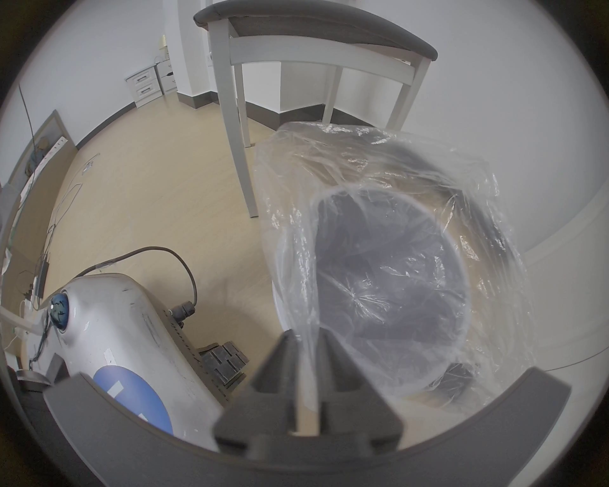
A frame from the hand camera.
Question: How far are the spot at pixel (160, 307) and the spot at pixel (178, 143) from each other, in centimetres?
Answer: approx. 87.6 centimetres

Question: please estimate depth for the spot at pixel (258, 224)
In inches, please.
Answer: approx. 17.2 inches

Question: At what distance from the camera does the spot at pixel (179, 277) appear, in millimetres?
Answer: approx. 344 millimetres

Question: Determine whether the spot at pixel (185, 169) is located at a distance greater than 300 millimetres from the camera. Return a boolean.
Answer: true

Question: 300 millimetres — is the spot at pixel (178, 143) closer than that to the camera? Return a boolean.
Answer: false

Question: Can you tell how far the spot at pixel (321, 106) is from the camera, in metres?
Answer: approx. 0.696 metres

